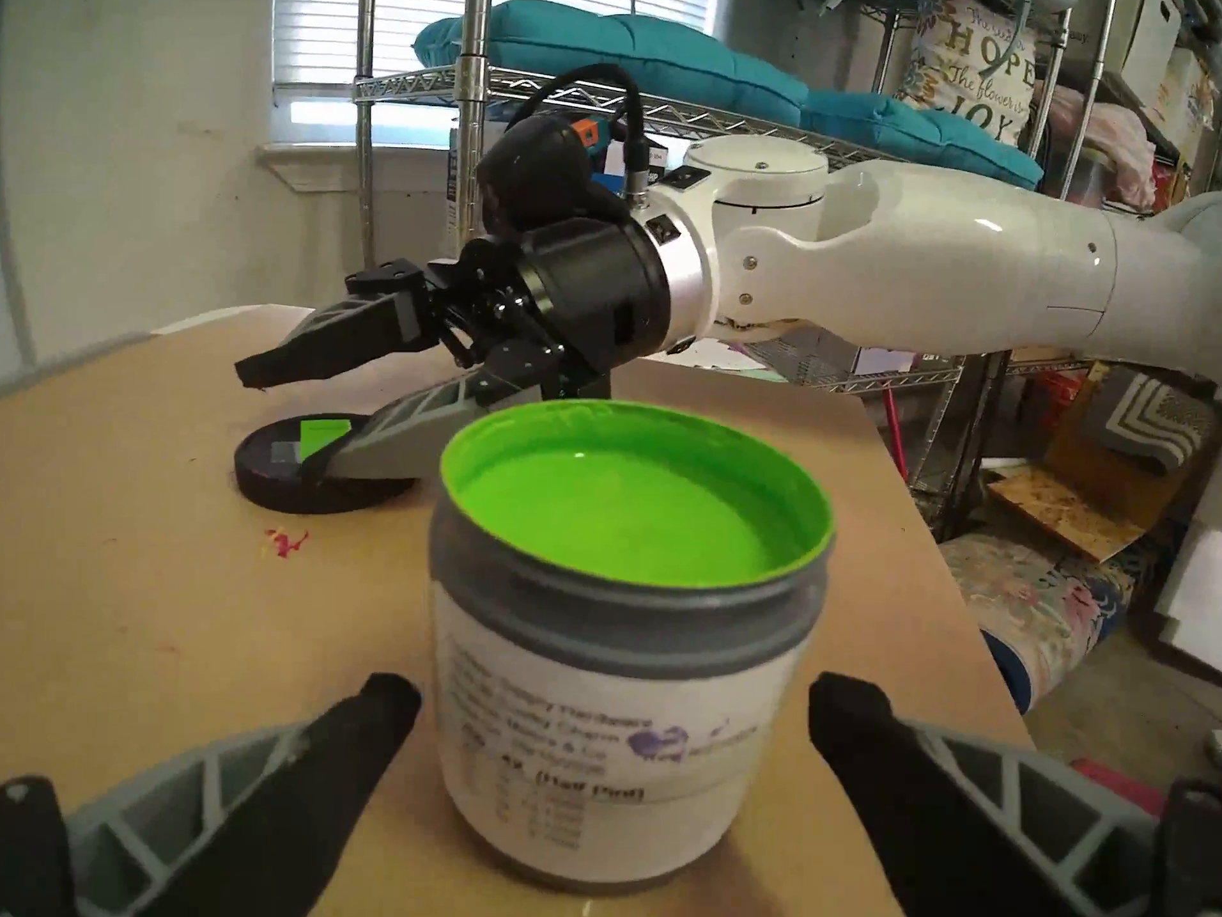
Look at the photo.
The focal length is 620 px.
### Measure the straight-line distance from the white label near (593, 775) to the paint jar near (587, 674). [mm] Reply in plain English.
In the real scene, the white label near (593, 775) and the paint jar near (587, 674) are separated by 22 mm, point to point.

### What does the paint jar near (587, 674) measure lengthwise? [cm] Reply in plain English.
Taking its longest dimension, the paint jar near (587, 674) measures about 9.7 cm.

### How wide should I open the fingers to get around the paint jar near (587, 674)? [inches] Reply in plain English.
To grasp the paint jar near (587, 674), the gripper must open about 2.3 in.

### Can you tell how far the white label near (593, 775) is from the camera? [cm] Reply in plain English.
In camera coordinates, the white label near (593, 775) has a depth of 10.0 cm.

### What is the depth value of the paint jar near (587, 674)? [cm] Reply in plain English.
From the lens, the paint jar near (587, 674) is about 8.9 cm away.

